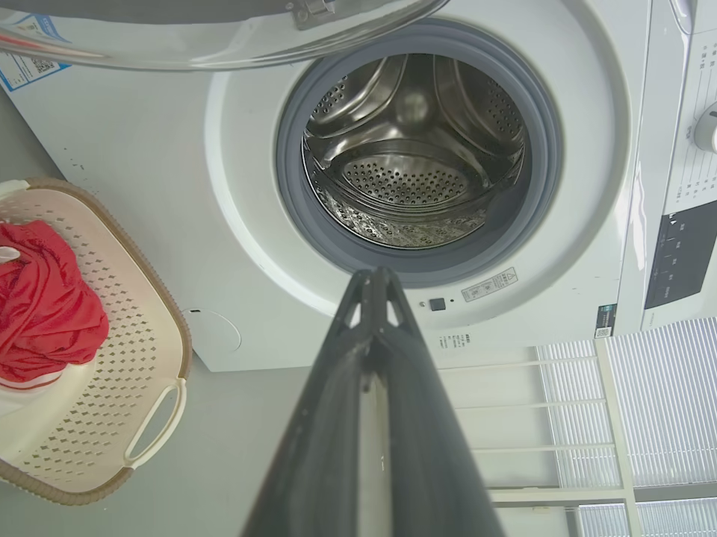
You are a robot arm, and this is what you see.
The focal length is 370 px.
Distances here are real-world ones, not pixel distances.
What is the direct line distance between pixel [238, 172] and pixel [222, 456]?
59.9 cm.

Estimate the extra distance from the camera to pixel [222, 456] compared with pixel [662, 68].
44.4 cm.

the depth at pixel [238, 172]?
47.8 cm.

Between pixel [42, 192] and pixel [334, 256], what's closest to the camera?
Pixel [42, 192].

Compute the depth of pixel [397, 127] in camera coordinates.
77.6 cm.

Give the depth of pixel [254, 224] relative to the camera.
51.9 cm.

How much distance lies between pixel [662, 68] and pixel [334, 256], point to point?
43.2 cm.

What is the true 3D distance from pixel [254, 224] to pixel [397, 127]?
42.2 cm.

